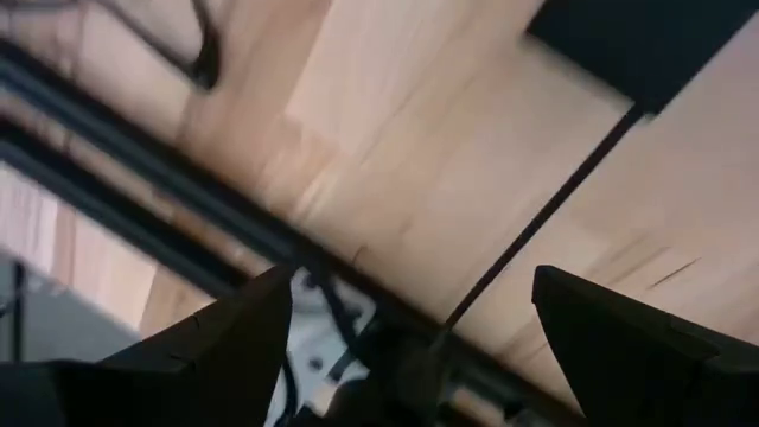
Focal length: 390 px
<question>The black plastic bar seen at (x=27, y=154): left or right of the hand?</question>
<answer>Left.</answer>
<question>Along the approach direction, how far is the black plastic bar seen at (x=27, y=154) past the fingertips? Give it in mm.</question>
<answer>Roughly 137 millimetres.</answer>
